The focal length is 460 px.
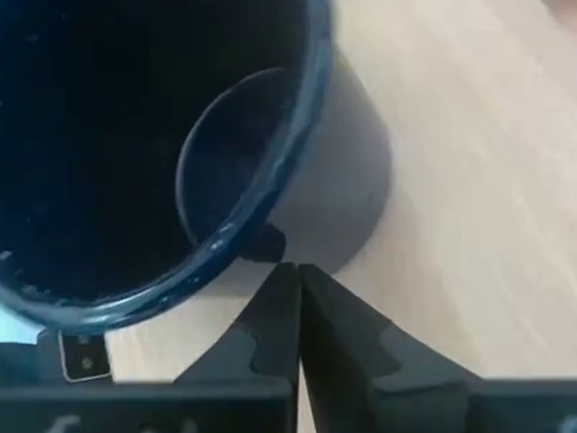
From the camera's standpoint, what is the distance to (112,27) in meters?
0.122

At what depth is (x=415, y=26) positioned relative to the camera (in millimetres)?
151

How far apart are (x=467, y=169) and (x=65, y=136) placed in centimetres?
11.6

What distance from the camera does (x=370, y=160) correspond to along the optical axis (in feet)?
0.499

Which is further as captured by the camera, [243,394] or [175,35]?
[175,35]

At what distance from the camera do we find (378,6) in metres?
0.158

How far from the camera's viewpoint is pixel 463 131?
0.141 meters

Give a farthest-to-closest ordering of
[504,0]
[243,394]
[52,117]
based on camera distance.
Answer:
[504,0], [52,117], [243,394]

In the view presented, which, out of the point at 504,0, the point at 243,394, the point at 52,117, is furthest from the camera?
the point at 504,0

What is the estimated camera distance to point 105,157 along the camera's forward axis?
13.4 cm

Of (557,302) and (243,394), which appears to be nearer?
(243,394)

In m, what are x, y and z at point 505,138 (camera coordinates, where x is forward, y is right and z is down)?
(0.136, 0.063, -0.023)

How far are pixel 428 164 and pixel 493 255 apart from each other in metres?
0.033

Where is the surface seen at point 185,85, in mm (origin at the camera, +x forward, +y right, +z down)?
(145, -33, -42)

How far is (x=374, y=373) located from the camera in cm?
6.1

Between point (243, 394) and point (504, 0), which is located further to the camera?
point (504, 0)

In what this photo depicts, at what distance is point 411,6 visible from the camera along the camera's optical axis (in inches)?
6.02

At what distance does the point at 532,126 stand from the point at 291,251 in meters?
0.082

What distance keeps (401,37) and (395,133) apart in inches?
1.30

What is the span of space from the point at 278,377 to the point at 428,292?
9.0 cm

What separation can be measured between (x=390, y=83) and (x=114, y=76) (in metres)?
0.087

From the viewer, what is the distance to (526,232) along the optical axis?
130 mm

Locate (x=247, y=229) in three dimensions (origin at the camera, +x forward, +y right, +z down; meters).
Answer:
(0.079, -0.007, 0.002)
